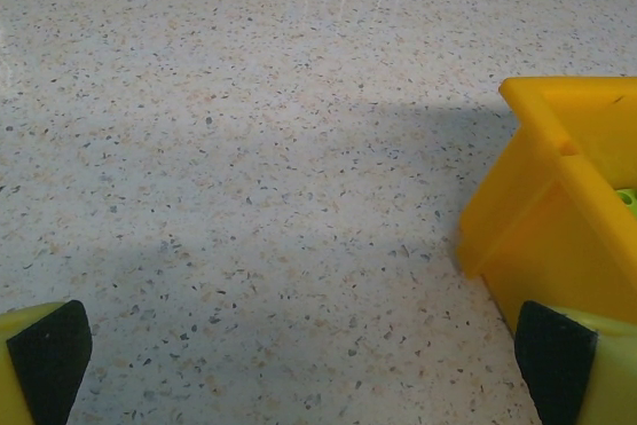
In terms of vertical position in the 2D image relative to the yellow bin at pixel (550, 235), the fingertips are further down.
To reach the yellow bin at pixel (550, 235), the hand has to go right.
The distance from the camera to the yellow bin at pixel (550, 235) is 0.143 m.
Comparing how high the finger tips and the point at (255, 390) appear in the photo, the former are higher.
